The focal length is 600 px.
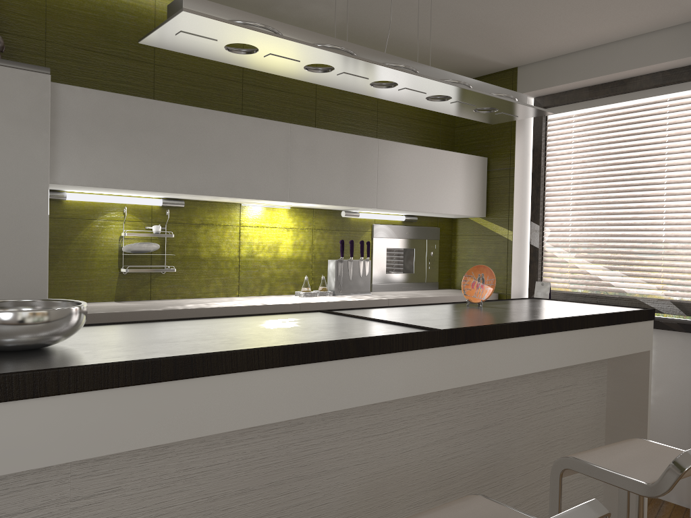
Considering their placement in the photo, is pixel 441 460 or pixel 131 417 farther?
pixel 441 460

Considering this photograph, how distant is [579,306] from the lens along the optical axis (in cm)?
289

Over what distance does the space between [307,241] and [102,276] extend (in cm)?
126

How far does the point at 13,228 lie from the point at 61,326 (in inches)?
46.6

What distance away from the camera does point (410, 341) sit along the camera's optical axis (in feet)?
5.96

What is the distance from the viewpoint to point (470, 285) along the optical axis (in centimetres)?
282

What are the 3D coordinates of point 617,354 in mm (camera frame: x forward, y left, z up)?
(2619, -1192, -418)

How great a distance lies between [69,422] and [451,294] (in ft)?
10.3

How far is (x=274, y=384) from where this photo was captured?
1526 mm

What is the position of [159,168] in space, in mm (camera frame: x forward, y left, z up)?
(2833, 880, 430)

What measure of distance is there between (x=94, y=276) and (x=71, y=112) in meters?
0.82

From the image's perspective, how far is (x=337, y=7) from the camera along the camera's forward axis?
3191 mm

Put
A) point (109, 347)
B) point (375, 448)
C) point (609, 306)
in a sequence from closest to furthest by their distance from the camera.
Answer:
point (109, 347) < point (375, 448) < point (609, 306)

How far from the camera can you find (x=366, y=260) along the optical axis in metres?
3.89

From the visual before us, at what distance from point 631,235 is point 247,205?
93.3 inches

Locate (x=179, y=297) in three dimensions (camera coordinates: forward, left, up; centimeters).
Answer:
(326, 91, -21)

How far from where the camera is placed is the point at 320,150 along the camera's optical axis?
341 cm

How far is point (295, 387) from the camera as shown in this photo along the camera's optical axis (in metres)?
1.57

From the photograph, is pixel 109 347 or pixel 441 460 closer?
pixel 109 347

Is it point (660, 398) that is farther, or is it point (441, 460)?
point (660, 398)

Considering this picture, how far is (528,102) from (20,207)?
3325 mm

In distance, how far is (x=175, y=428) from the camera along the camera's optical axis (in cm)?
136

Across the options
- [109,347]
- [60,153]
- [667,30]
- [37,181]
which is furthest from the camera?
[667,30]
